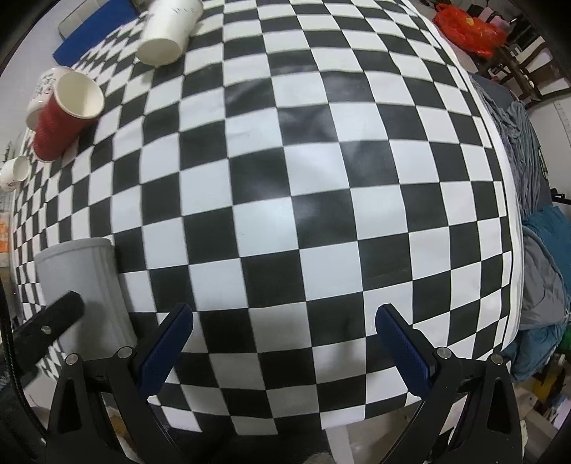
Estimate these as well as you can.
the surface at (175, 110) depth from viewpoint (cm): 17
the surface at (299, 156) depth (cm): 16
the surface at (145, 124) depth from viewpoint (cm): 17
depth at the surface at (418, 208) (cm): 16
